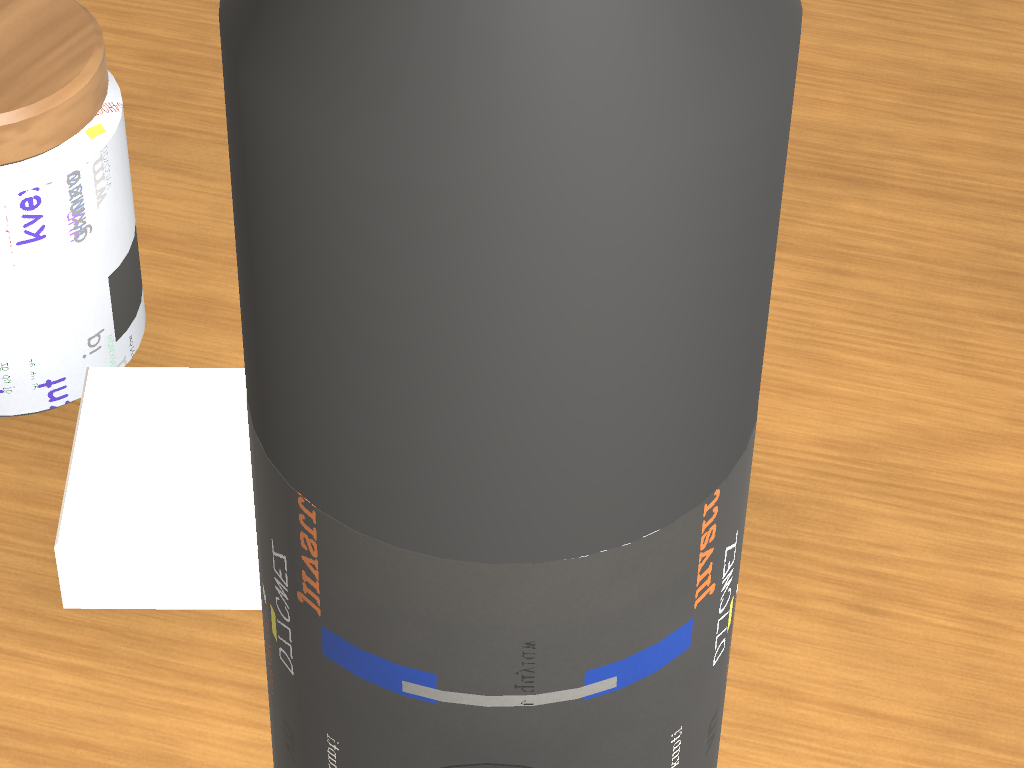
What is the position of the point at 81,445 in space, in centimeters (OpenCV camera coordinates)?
(-10.5, 1.5, 60.1)

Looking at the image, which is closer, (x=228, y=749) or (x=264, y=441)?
(x=264, y=441)

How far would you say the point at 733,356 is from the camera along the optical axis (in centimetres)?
38.7

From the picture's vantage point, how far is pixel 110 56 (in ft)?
2.503

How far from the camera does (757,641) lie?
588 millimetres

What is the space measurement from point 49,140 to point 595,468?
0.824ft

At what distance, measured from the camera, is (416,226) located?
349mm

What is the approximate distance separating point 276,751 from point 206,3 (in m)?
0.372

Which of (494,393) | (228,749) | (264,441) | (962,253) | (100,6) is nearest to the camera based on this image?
(494,393)

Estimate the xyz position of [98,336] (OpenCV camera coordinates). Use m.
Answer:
(-0.106, -0.012, 0.631)

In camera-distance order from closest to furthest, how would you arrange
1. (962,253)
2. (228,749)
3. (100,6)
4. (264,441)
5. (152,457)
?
(264,441), (228,749), (152,457), (962,253), (100,6)

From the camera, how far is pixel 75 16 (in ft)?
1.995

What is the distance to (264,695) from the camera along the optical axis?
0.573m

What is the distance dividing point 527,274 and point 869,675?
10.13 inches

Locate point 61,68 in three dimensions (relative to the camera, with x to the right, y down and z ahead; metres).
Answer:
(-0.108, -0.076, 0.592)

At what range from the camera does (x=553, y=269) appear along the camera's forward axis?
13.84 inches

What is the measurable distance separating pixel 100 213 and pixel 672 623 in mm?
247

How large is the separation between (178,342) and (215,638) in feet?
0.355

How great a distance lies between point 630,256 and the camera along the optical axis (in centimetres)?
35.4

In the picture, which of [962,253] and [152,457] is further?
[962,253]

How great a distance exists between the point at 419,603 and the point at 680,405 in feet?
0.183

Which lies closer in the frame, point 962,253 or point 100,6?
point 962,253

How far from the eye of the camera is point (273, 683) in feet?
1.494
